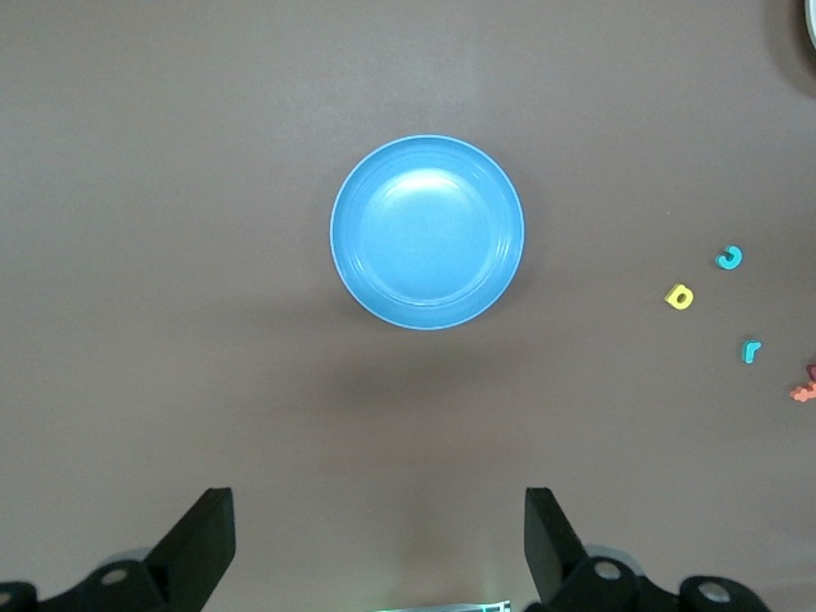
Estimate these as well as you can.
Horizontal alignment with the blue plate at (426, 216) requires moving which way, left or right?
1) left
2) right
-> 2
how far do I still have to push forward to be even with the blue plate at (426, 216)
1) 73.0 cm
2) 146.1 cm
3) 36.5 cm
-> 3
